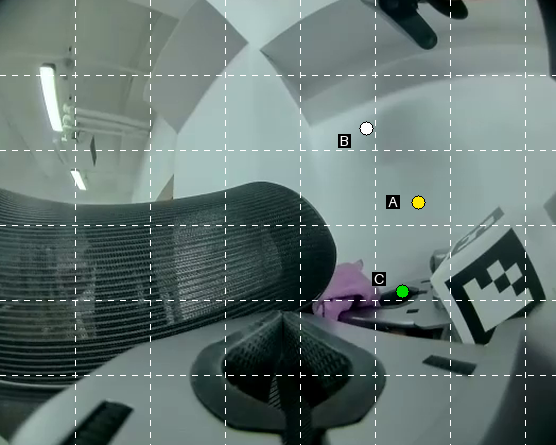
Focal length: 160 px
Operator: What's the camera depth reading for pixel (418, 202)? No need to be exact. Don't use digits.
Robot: Twenty-one centimetres.
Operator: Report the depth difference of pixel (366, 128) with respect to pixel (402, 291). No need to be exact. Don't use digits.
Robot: Twelve centimetres.
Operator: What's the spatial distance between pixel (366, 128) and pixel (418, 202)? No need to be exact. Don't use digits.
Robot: Seventeen centimetres.
